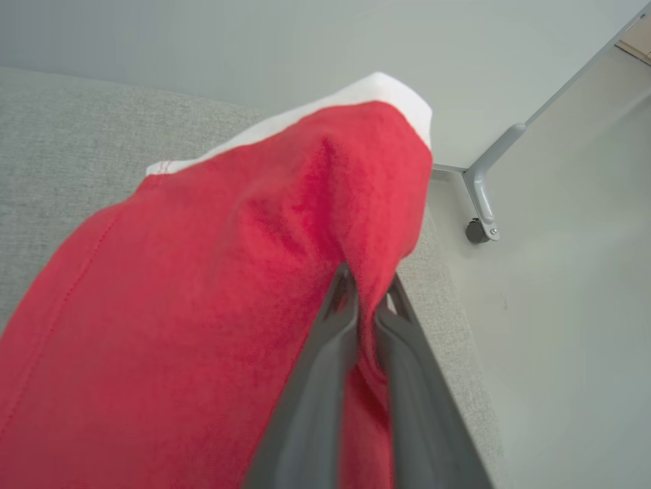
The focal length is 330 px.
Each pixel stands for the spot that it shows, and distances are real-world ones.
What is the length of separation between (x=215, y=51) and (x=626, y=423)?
3.499ft

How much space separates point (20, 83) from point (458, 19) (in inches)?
20.53

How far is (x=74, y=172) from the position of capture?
0.638 ft

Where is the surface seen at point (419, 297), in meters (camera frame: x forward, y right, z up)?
(0.243, 0.070, -0.039)

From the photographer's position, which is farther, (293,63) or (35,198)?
(293,63)

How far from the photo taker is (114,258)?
151 mm

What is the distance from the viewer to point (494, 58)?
53.8 cm

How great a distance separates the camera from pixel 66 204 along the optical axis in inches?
7.24

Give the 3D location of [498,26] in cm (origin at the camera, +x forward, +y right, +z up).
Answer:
(48.8, 26.7, 33.8)

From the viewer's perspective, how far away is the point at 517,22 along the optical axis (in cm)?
48.5

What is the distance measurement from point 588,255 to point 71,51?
3.887ft

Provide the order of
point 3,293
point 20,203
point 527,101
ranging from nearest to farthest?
point 3,293 < point 20,203 < point 527,101

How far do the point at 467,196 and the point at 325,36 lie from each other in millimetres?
559

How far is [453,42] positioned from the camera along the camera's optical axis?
50.5 cm

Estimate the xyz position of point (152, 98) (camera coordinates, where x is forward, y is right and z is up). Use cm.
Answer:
(24.6, -12.3, 10.4)

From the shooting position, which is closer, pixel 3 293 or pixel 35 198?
pixel 3 293

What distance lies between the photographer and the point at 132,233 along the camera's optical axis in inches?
6.16

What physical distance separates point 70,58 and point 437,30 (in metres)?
0.52

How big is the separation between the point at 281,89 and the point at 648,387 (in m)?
1.06

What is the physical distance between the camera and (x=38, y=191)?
182 mm

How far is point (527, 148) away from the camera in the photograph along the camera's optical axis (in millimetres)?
1033

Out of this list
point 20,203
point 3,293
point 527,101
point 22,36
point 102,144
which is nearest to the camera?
point 3,293
